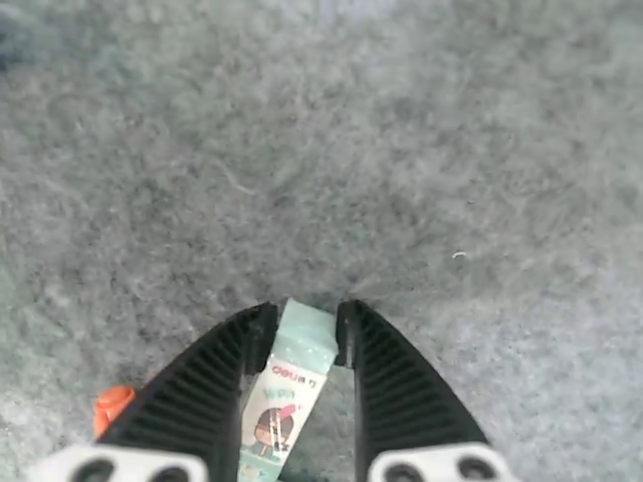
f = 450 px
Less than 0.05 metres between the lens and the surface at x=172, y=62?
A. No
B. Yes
A
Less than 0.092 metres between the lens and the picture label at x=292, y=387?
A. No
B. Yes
A
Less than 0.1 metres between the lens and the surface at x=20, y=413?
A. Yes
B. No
B
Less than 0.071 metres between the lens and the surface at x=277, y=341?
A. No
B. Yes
A
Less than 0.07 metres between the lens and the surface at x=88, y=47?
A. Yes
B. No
B
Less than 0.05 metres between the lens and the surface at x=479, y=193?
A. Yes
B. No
B
